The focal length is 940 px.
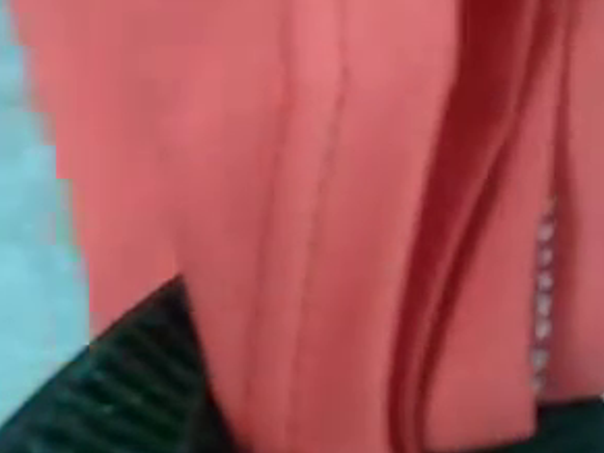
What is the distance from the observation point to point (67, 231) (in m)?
0.244

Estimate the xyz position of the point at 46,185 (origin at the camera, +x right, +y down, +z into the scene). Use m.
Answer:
(-0.063, -0.010, 0.241)

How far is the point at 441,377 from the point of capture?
95 millimetres

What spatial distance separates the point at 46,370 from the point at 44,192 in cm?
4.9

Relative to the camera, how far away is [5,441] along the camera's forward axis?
0.095m

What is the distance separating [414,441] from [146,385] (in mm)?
29

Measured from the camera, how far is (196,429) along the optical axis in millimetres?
100

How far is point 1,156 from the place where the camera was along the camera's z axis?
240mm

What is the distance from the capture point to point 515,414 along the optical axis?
9.5cm

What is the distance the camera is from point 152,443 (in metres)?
0.096

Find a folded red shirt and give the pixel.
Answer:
(328, 63)

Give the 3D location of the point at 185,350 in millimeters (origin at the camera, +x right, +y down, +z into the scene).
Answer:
(-13, 14, 111)

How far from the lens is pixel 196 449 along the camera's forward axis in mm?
98
